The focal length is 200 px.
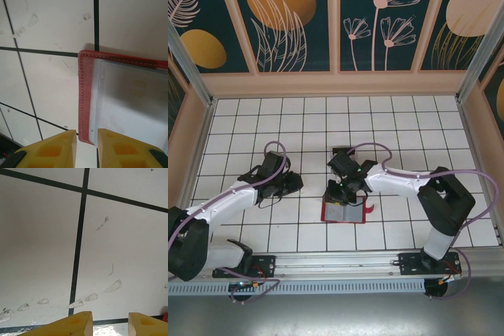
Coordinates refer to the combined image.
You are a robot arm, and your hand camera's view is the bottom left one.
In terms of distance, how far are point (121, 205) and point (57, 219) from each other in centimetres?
5.3

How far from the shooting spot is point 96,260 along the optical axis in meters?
0.15

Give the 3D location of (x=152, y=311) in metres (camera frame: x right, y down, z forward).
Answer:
(0.063, 0.056, 0.175)

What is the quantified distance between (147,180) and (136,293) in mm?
97

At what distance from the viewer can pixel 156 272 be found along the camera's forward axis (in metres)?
0.17

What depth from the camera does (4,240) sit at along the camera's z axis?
129mm

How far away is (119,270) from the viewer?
159mm

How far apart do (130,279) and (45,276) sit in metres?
0.07

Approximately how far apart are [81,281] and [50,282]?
23 millimetres

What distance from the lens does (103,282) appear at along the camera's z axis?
155 millimetres

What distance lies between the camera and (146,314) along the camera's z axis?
0.17m

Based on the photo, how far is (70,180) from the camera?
0.14 m

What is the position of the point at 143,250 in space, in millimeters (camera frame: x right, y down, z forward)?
(52, -1, 166)

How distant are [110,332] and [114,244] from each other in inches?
2.89

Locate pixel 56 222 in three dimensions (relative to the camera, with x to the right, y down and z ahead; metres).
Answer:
(-0.019, -0.020, 0.139)

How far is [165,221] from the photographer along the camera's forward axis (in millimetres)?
172

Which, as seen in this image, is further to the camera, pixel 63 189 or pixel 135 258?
pixel 135 258

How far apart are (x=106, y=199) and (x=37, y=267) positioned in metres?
0.07

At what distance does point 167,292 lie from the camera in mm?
179

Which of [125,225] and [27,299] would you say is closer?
[27,299]
